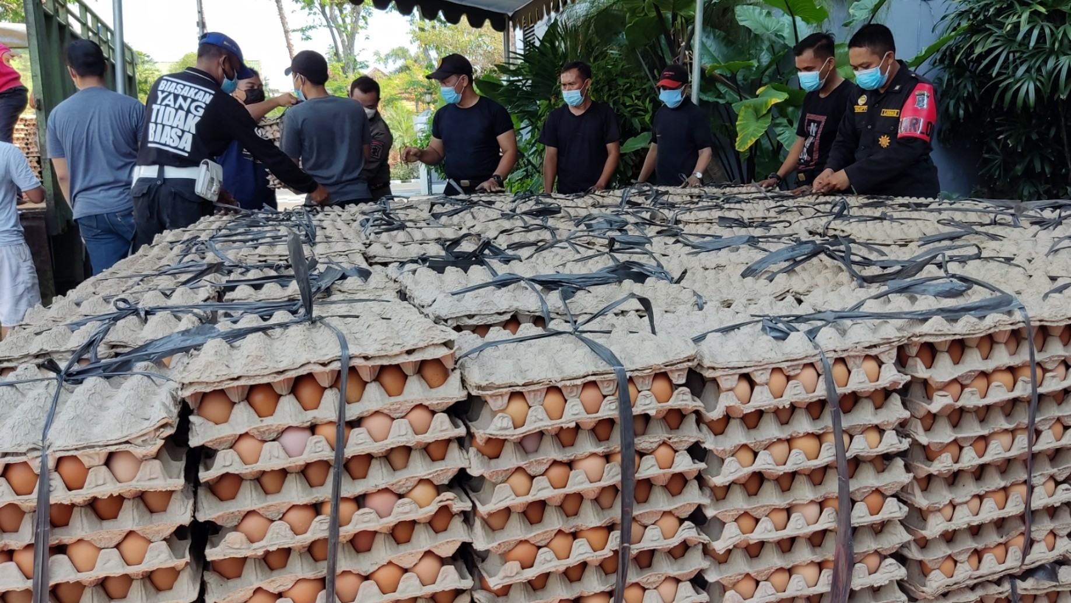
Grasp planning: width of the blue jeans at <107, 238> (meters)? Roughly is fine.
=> 0.31 meters
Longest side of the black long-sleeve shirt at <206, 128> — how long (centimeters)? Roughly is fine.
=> 76 centimeters
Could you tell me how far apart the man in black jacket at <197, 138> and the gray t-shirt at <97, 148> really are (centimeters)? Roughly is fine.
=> 71 centimeters
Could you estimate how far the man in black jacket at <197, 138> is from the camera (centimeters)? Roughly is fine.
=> 400 centimeters
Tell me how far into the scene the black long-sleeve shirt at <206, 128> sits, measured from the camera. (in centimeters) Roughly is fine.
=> 400 centimeters
